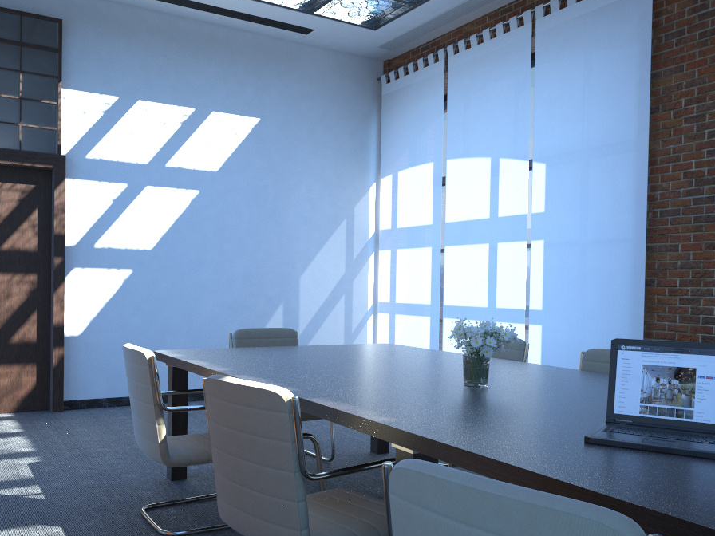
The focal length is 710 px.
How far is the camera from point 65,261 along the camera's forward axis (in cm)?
685

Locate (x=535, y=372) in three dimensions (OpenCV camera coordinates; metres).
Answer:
(0.93, 0.55, 3.65)

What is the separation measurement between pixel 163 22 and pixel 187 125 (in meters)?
1.04

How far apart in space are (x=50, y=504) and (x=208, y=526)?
1.04 metres

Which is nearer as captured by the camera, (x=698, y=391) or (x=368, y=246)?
(x=698, y=391)

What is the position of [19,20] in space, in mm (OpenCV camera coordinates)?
(-3092, -2262, 6656)

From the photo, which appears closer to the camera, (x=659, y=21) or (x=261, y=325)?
(x=659, y=21)

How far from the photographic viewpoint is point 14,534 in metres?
3.42

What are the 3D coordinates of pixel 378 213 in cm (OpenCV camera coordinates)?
(26, -67, 869)

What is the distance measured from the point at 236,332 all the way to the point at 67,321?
259 cm

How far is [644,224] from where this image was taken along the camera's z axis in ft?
17.6

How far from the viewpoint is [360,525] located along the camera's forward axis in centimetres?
245

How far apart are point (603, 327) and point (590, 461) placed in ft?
13.6

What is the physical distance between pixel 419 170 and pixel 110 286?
3.49 m

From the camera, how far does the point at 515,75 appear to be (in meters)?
6.64

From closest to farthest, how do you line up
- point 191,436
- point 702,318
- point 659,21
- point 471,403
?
point 471,403 → point 191,436 → point 702,318 → point 659,21

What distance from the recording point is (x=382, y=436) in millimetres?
2198

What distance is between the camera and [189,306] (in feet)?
24.5

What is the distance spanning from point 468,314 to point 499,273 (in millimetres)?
599

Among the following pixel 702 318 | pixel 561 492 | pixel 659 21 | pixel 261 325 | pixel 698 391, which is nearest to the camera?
pixel 561 492

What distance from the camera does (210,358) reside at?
13.4 ft

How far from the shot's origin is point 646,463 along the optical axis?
174 cm

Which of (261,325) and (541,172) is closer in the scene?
(541,172)
